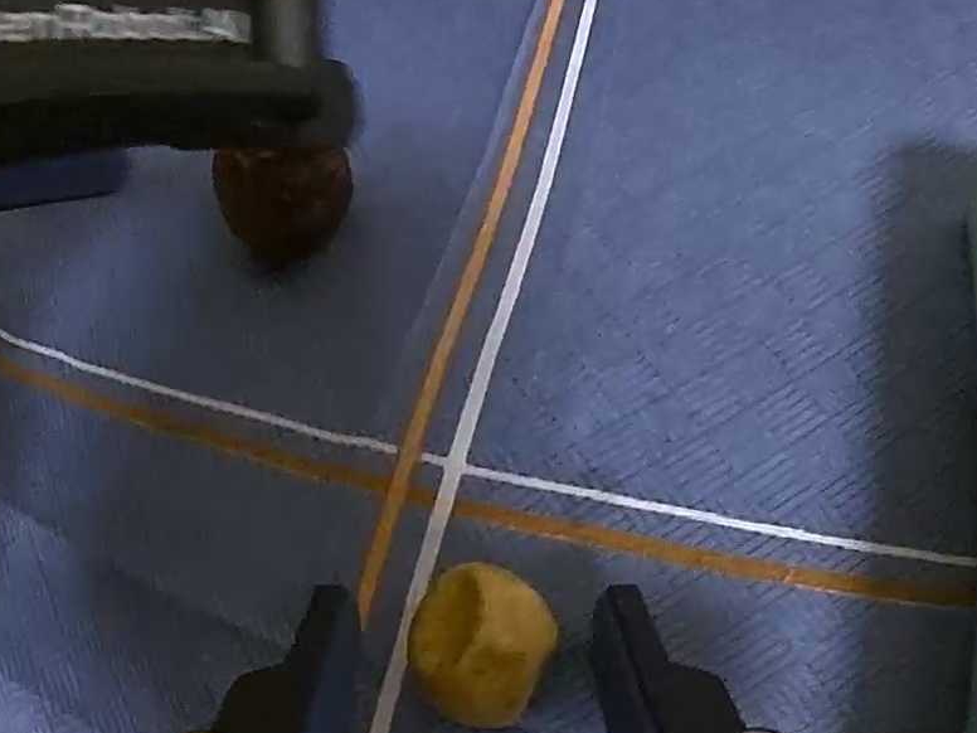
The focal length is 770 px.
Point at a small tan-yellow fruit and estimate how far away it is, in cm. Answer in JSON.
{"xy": [482, 636], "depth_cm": 11.1}
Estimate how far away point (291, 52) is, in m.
0.085
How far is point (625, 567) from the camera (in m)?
0.131
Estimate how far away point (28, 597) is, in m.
0.151
